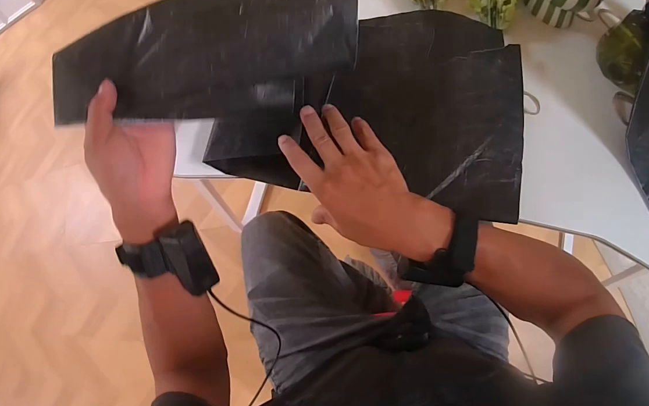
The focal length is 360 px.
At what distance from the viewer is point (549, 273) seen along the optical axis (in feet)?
0.888

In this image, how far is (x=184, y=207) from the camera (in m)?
1.130

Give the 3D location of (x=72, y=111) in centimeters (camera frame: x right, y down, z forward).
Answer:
(-21.8, -7.6, 24.6)

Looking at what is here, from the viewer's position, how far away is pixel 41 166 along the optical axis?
147.9cm

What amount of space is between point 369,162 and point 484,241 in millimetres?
134

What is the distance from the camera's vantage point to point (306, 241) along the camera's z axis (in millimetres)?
626

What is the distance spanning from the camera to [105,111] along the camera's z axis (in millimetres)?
244

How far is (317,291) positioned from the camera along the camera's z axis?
1.820ft

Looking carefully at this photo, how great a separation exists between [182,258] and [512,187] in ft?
1.142

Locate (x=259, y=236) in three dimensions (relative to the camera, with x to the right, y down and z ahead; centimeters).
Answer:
(-11.0, 5.8, 60.5)

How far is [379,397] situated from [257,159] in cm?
30.2

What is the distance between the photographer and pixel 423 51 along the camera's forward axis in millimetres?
421

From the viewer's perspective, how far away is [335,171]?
1.131ft

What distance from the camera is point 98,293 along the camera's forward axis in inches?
48.52

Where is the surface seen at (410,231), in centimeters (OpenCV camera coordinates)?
(7.8, 2.7, 31.7)
